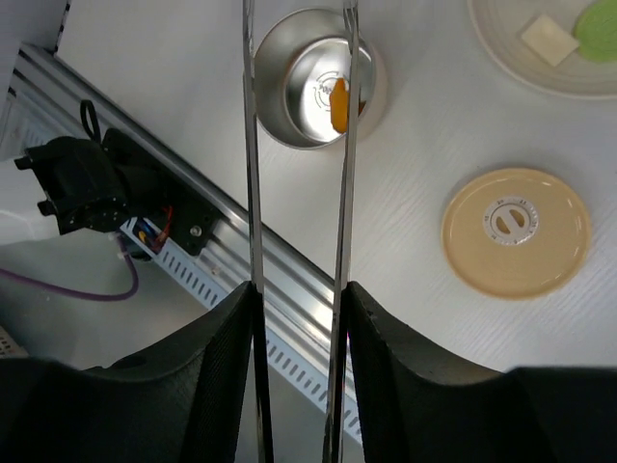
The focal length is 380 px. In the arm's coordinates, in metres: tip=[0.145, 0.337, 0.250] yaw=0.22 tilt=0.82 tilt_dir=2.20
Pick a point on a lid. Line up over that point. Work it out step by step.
Lid: at (517, 226)
Spot straight below the gripper: (398, 225)
Gap right in the image: about 0.102 m
Gap up in the image: about 0.007 m
Image right, in the arm's axes = (cos(yaw), sin(yaw)) = (cos(0.22), sin(0.22)) = (0.976, 0.218)
Image up, in the arm's axes = (-sin(yaw), cos(yaw)) = (-0.218, 0.976)
Move = gap right * image right + gap up * image up = 0.102 * (0.976, 0.218) + 0.007 * (-0.218, 0.976) = (0.098, 0.029) m
Target = tip + move = (0.145, 0.337) + (0.098, 0.029) = (0.243, 0.366) m
Distance to move = sqrt(0.098^2 + 0.029^2) = 0.102 m
Lined up before moving (within 0.02 m)? 0.102 >= 0.02, so no
